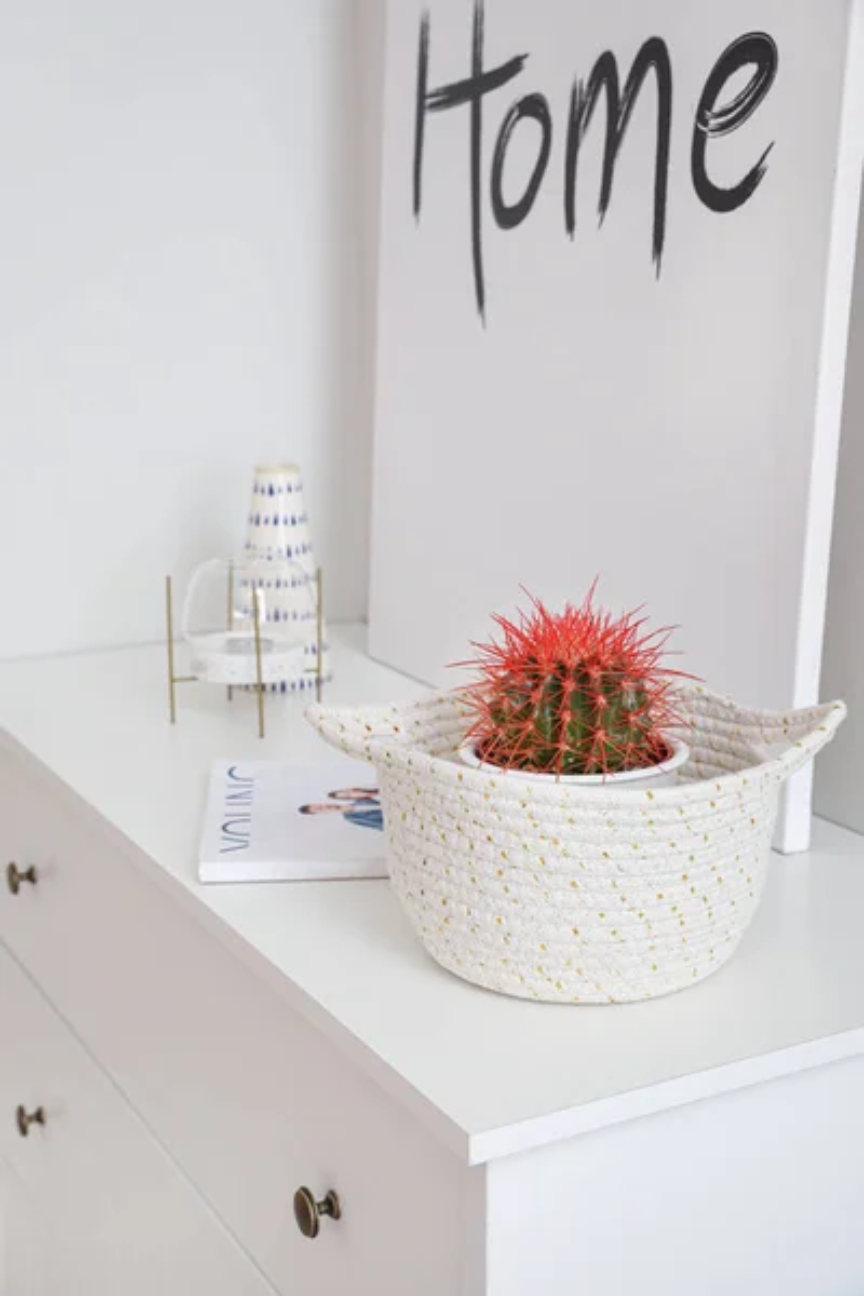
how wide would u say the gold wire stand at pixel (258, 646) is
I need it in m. 0.120 metres
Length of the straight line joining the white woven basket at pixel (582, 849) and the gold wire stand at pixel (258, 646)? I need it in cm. 55.5 centimetres
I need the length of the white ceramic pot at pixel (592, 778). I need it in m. 0.124 metres
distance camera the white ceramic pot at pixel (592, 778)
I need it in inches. 49.6 inches
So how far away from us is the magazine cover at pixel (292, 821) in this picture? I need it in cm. 149.0 centimetres
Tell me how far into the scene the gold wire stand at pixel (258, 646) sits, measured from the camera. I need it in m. 1.719 metres
